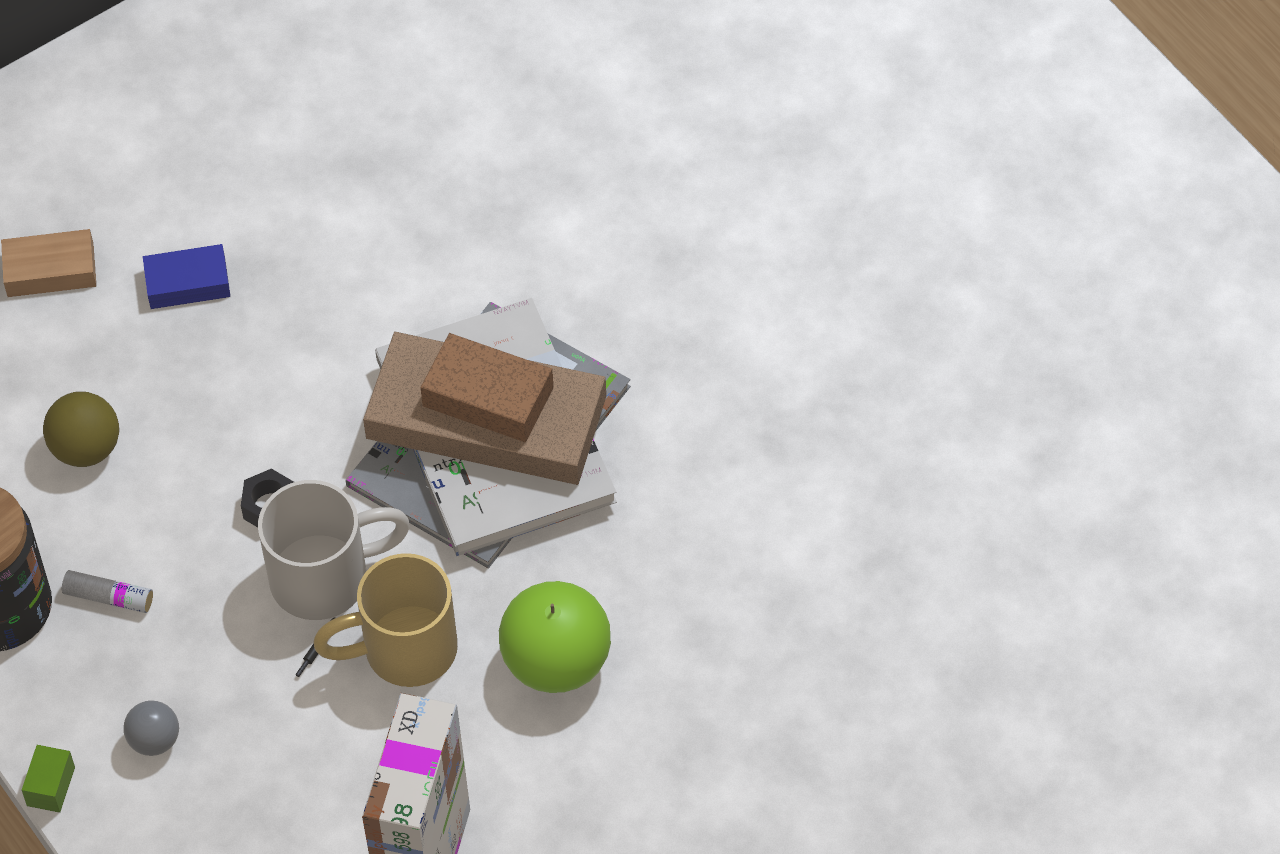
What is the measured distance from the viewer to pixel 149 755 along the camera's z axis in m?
2.856

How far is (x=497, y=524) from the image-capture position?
2.936m

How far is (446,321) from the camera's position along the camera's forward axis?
3.061 metres

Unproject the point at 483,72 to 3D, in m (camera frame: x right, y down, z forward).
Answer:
(-0.125, -0.284, 3.184)

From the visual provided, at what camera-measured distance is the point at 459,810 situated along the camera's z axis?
279.8 centimetres

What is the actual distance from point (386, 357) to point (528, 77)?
0.320 meters

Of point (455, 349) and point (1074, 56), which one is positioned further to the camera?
point (1074, 56)

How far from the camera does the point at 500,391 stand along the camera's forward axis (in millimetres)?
2928

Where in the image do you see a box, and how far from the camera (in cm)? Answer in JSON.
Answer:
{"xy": [487, 387], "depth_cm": 293.0}

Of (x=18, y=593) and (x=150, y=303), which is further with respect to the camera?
(x=150, y=303)

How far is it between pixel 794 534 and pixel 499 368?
0.251 meters

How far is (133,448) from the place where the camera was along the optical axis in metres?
3.007

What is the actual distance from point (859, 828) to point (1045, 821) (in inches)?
5.21

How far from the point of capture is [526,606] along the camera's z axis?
284.9cm

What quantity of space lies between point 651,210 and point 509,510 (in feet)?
1.002

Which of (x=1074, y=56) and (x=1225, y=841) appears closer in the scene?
(x=1225, y=841)

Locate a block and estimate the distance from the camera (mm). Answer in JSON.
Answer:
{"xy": [48, 263], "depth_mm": 3072}

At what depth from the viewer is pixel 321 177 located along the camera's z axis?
3.134m

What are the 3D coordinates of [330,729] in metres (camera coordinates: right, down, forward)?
(-0.224, 0.219, 2.880)
